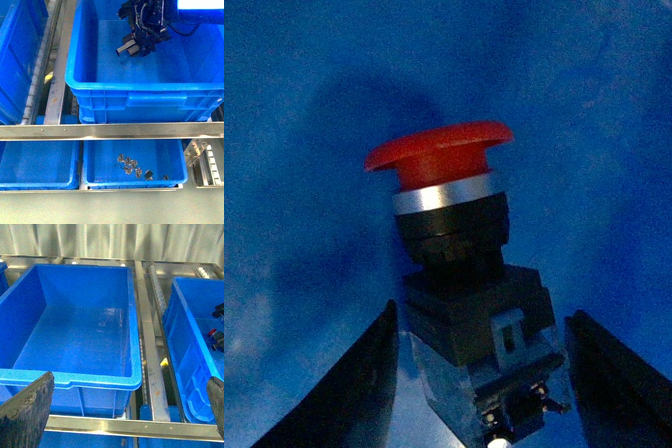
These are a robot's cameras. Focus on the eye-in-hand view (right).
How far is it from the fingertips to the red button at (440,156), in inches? 1.7
